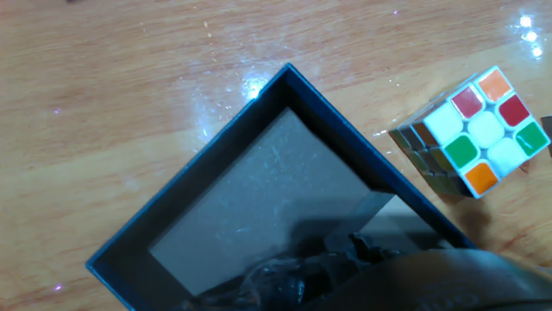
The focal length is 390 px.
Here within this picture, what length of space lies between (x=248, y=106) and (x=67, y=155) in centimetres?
14.5

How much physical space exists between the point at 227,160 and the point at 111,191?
8.5 centimetres

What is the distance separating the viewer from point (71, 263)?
0.273 m

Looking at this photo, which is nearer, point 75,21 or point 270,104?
point 270,104

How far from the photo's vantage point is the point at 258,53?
27.8cm

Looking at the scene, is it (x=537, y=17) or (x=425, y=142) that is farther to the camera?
(x=537, y=17)

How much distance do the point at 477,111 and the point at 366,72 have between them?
0.084m

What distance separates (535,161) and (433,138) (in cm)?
10.8

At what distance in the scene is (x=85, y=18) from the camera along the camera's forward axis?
280mm

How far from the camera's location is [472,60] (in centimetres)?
27.7

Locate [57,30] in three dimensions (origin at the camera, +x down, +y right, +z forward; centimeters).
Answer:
(-9.1, -16.0, 28.0)

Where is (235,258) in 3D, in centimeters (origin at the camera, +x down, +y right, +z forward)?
(6.9, -3.1, 26.8)

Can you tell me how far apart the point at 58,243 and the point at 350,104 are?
0.227 m

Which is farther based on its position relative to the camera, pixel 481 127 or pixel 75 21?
pixel 75 21

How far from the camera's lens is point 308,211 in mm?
270

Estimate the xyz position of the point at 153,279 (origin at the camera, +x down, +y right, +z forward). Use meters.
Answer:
(0.081, -0.086, 0.261)

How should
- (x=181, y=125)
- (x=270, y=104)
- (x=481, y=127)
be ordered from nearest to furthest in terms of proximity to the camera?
(x=481, y=127), (x=270, y=104), (x=181, y=125)

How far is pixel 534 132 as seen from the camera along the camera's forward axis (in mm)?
218

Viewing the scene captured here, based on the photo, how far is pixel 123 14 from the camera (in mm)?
280

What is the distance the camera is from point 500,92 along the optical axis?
219 mm

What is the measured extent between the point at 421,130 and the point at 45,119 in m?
0.253

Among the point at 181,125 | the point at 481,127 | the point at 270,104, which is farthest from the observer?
the point at 181,125

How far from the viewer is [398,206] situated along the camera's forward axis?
0.807 ft
